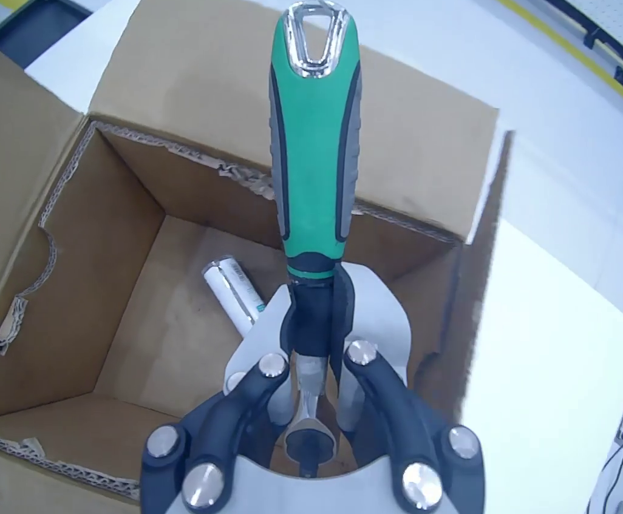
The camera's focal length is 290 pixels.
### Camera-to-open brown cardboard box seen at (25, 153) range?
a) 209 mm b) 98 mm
a)

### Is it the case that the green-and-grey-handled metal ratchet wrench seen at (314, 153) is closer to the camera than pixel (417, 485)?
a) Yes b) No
b)

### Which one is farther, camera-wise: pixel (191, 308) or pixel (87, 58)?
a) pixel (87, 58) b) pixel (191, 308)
a)

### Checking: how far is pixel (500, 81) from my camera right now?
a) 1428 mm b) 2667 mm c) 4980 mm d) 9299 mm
a)

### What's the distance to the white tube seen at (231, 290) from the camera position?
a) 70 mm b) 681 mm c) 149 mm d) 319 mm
d)

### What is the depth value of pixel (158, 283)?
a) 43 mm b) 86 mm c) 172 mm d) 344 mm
d)

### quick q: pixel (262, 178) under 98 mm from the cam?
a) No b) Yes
a)

